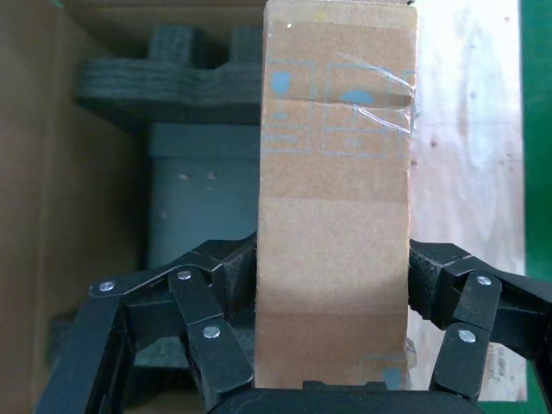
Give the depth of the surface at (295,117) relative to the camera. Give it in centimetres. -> 12.2cm, roughly.
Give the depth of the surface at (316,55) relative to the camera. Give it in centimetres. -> 12.3cm, roughly.
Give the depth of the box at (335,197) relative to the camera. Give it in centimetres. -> 12.1cm, roughly.
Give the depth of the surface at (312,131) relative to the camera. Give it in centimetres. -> 12.2cm, roughly.
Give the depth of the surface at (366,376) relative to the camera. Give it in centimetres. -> 12.0cm, roughly.
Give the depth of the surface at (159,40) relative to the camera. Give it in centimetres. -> 31.5cm, roughly.
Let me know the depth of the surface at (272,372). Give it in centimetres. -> Around 12.1cm.
